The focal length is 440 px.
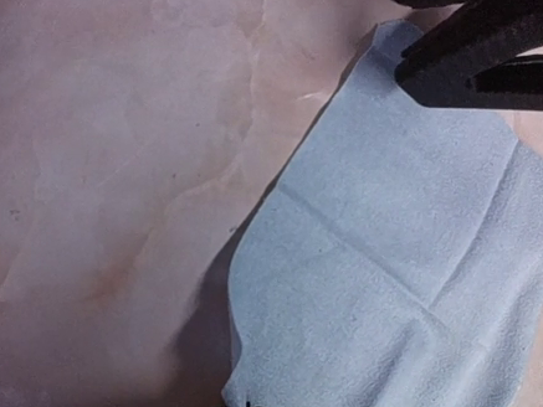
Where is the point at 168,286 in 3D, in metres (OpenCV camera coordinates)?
(-0.022, 0.018, 0.091)

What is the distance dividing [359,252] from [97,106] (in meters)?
0.068

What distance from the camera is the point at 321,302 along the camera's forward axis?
0.101 meters

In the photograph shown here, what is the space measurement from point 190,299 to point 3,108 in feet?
0.190

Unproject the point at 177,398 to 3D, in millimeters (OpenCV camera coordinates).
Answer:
(-21, 45, 91)

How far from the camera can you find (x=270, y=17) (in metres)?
0.097

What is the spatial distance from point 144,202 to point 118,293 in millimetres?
20

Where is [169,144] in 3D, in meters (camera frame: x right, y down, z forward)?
(-0.021, -0.012, 0.090)

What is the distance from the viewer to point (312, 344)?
10.1cm

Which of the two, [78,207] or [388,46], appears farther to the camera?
[388,46]

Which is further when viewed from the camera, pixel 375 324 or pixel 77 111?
pixel 375 324

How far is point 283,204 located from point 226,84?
0.096 ft

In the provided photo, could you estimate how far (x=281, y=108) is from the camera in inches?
3.87

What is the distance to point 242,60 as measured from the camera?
9.5 cm

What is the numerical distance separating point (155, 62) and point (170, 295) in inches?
1.98

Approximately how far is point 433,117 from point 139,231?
0.262ft

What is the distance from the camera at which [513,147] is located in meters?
0.123

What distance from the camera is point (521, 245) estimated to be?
12.4cm

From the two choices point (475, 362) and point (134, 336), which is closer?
point (134, 336)

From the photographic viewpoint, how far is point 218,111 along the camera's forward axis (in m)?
0.093

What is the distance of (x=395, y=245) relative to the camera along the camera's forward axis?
0.351 feet
